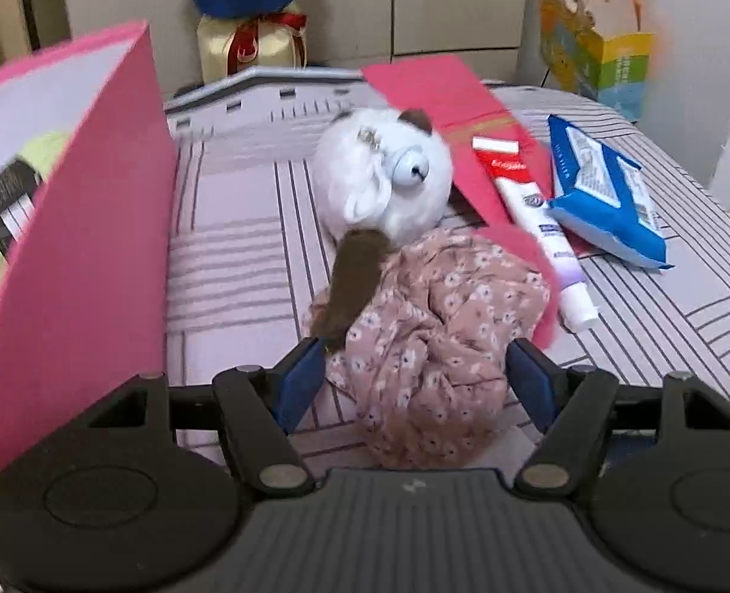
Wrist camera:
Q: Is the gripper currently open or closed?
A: It is open.
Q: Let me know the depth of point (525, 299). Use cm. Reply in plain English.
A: It's about 14.6 cm away.
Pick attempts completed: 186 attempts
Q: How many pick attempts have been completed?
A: 186 attempts
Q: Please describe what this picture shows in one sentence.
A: A gripper is positioned before a crumpled floral cloth on a line-patterned table, with a white plush toy, a toothpaste tube and a blue packet nearby.
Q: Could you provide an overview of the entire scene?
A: The scene shows a table with a light, line-patterned surface holding a crumpled floral cloth, a white plush toy, a red flat item, a toothpaste tube and a blue and white packet. A pink box stands at the left, and a colourful box is visible in the background at the upper right. A dark two-fingered gripper occupies the foreground.
